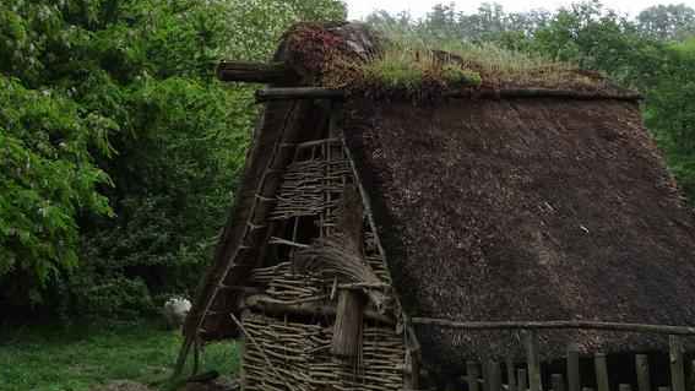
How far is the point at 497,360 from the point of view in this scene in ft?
24.8

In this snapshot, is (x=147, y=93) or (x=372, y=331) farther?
(x=147, y=93)

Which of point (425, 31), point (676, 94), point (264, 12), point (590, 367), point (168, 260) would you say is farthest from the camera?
point (676, 94)

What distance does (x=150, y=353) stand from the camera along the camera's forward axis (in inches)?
605

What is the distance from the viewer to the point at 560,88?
36.7 ft

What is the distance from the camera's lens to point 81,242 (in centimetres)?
1818

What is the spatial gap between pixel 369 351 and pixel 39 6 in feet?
29.9

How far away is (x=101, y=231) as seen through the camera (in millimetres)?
18923

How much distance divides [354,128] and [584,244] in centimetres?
279

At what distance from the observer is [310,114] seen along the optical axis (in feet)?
34.5

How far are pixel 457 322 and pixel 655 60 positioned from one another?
1885 inches

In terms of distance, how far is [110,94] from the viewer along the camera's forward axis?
17.4 meters

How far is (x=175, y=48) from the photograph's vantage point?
66.2 ft

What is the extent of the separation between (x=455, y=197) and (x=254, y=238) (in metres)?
3.42

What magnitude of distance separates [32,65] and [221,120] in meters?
6.65

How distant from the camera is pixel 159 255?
19.1 m

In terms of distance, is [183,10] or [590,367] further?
[183,10]

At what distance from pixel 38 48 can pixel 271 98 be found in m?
7.11

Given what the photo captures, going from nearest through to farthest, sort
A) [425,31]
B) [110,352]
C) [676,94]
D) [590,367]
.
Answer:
1. [590,367]
2. [425,31]
3. [110,352]
4. [676,94]

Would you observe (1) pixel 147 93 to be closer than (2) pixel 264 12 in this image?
Yes

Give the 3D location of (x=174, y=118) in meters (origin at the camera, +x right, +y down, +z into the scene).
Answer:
(-3.75, -1.68, 19.18)

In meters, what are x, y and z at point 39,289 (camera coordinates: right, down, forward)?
(-5.93, 1.85, 17.13)

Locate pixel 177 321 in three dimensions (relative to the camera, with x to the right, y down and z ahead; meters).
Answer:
(-3.53, 2.65, 18.08)
